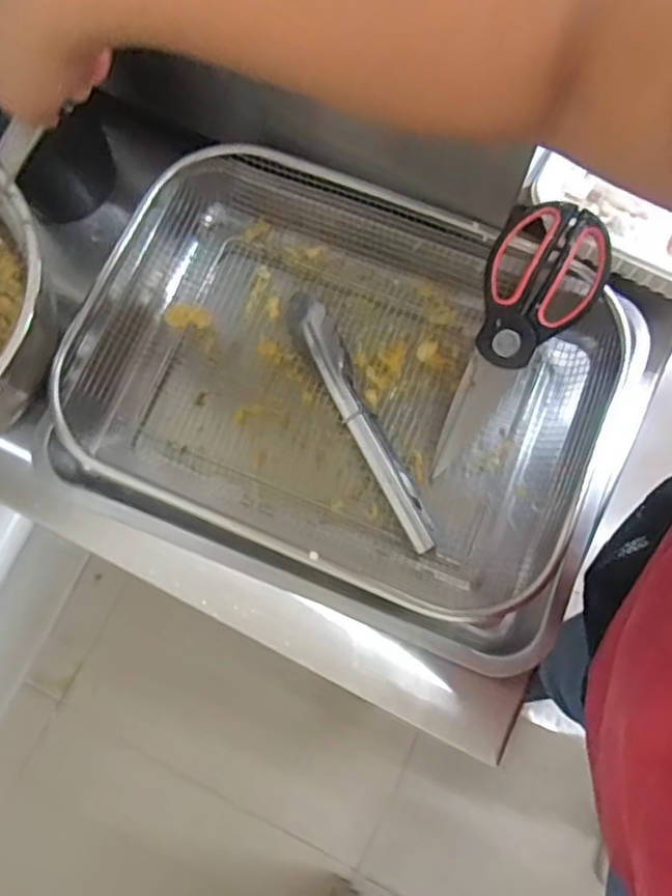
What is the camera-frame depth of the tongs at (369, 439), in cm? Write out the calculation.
Opposite edges: (296, 294), (425, 553)
Actual span parallel to the image plane ≈ 21.6 cm
Span in the image = sqrt((425 - 296)^2 + (553 - 294)^2) = 289 px
Focal length ≈ 690 px
Depth = focal length * actual span / span in the image = 690 * 21.6 / 289 = 51.6 cm
